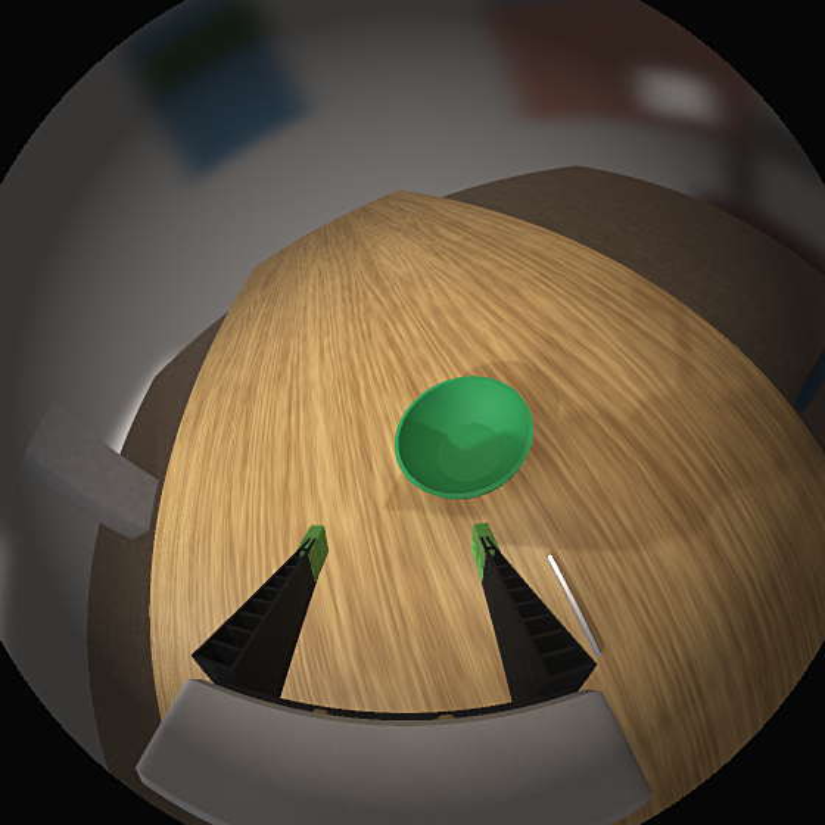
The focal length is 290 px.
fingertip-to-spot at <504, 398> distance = 121 mm
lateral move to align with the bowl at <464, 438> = 49 mm right
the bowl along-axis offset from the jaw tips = 62 mm
